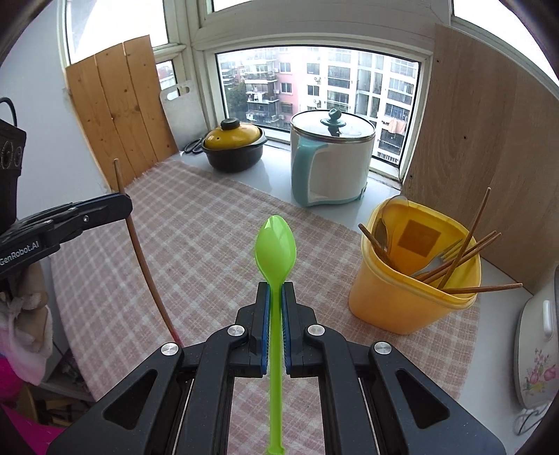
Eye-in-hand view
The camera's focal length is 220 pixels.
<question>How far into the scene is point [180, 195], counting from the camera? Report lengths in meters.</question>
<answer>Roughly 0.484 m.</answer>
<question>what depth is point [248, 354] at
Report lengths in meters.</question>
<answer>Roughly 0.070 m.</answer>
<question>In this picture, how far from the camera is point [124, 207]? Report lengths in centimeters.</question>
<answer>Roughly 13.1 cm.</answer>
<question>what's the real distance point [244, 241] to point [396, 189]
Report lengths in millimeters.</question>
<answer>Roughly 385 mm.</answer>
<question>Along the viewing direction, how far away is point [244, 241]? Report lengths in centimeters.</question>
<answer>Roughly 37.8 cm.</answer>
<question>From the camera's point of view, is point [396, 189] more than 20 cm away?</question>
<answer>Yes.</answer>
